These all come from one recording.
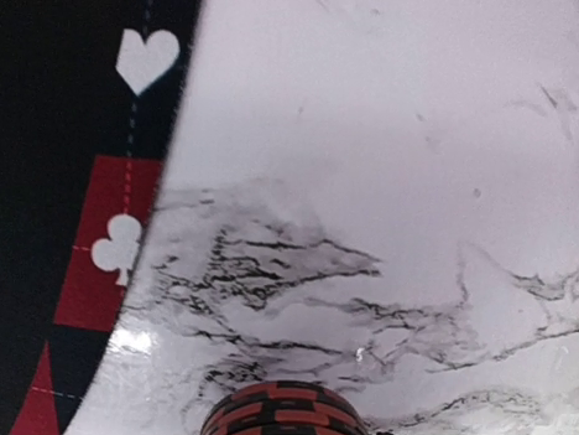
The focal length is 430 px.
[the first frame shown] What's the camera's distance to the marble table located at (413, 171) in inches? approximately 3.8 in
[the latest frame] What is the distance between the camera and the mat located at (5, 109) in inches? approximately 3.3 in
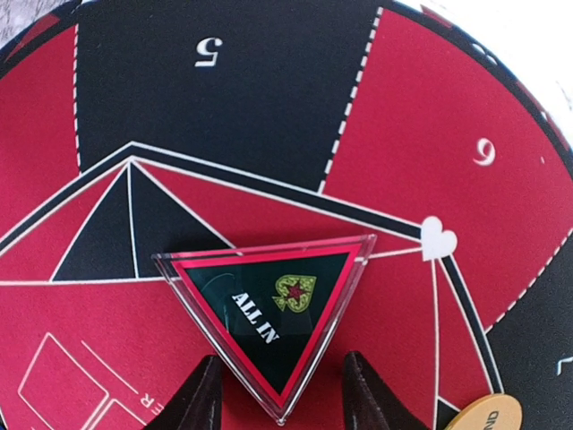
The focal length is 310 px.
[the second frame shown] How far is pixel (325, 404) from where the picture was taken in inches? approximately 3.7 in
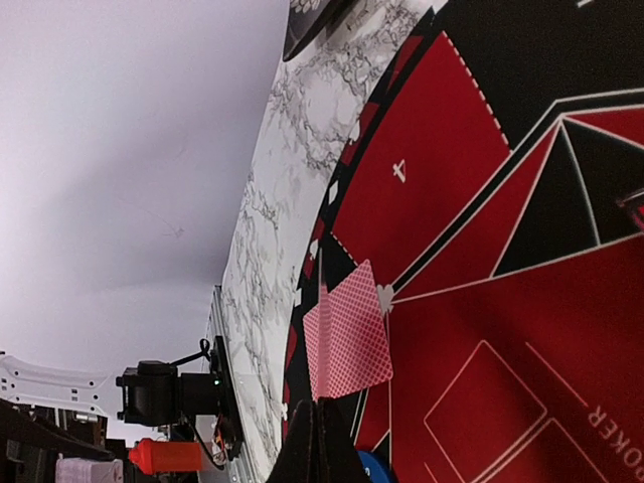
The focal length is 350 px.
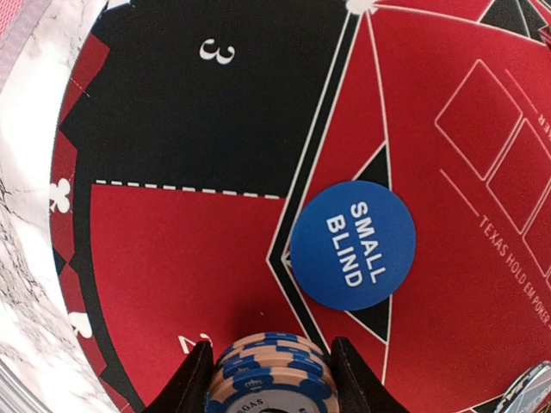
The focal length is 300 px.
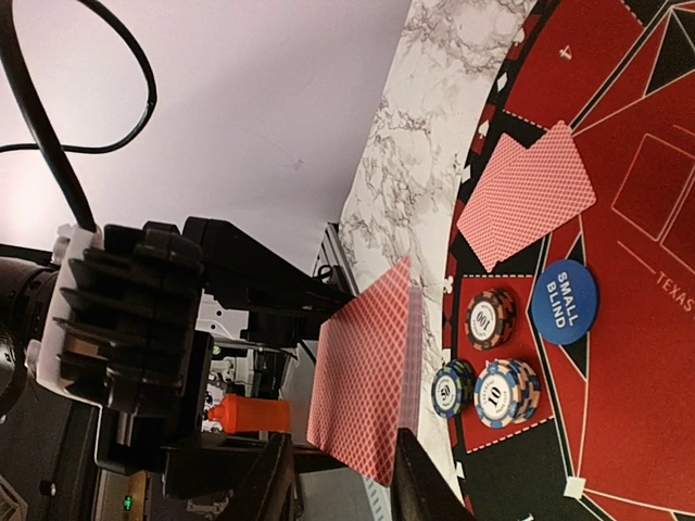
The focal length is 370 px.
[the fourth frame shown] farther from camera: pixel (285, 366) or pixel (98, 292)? pixel (98, 292)
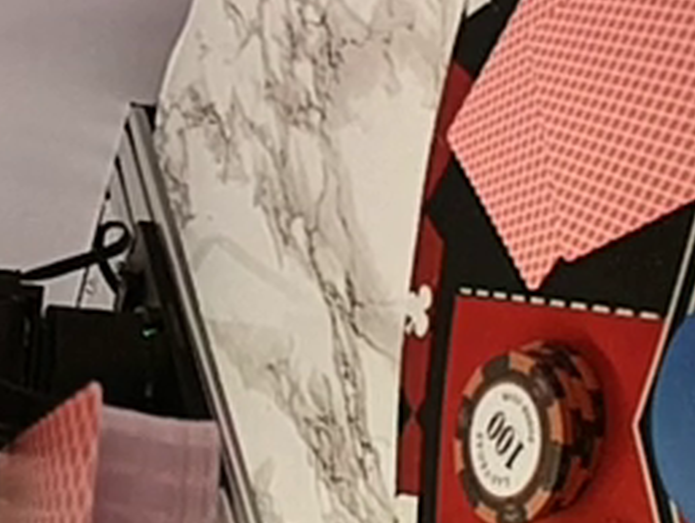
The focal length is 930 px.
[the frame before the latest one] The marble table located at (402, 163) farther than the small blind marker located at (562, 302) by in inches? approximately 9.5 in
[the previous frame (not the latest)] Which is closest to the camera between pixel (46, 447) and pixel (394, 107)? pixel (394, 107)
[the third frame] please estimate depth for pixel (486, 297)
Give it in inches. approximately 4.3 in
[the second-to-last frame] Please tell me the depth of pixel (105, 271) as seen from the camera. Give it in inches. approximately 2.3 in
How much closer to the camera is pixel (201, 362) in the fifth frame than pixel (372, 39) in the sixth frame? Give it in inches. 6.3 in
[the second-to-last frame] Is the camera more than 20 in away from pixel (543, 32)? no
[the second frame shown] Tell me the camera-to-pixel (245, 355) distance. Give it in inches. approximately 3.6 in
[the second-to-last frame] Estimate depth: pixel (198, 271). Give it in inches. approximately 2.5 in
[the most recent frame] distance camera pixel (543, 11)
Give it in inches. approximately 9.2 in
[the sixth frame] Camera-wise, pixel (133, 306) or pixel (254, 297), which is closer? pixel (254, 297)
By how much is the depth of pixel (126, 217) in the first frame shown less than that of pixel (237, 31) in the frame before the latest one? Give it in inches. 14.9 in
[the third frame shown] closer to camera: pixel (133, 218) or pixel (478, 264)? pixel (478, 264)
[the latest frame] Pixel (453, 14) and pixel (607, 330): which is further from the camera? pixel (453, 14)
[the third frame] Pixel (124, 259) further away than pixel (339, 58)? yes
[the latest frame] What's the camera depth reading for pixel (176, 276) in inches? approximately 19.4 in
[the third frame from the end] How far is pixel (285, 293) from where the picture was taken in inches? approximately 4.3 in
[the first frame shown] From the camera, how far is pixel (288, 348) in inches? approximately 4.0 in
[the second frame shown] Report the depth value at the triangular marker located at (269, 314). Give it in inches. approximately 3.6 in
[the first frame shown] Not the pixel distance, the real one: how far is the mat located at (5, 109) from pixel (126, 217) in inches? approximately 1.6 in
